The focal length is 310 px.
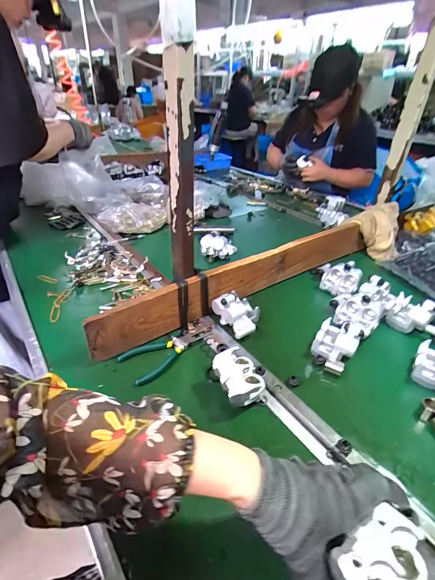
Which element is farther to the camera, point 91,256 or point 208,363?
point 91,256

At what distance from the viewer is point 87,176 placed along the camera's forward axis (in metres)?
1.20

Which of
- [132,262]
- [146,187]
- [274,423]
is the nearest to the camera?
[274,423]

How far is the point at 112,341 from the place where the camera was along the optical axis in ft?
1.66

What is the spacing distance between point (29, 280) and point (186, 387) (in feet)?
1.62

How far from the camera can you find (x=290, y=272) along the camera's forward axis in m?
0.75

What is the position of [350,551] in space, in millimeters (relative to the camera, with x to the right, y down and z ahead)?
(109, 215, 258)

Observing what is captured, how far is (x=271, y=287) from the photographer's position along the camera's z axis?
72.9 centimetres

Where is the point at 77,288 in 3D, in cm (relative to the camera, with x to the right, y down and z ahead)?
(-31.3, -0.3, 70.4)

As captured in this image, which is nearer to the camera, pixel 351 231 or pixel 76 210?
pixel 351 231

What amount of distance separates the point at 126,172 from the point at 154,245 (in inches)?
25.79

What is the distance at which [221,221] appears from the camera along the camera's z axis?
106.2 centimetres

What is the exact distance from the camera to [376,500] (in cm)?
27.5

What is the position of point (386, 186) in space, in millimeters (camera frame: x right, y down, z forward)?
(470, -289, 874)

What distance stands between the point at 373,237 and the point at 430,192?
1.20 metres

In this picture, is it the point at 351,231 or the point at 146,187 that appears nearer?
the point at 351,231

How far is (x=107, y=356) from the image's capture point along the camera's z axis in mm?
515

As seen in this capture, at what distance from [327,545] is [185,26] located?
557 millimetres

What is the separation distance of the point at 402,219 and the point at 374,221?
187 millimetres

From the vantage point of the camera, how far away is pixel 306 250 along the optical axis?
738mm

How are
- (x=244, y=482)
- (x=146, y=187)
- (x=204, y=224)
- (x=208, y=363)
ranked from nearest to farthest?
(x=244, y=482) → (x=208, y=363) → (x=204, y=224) → (x=146, y=187)

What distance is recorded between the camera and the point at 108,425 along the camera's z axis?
264 millimetres

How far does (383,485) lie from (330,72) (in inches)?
49.50
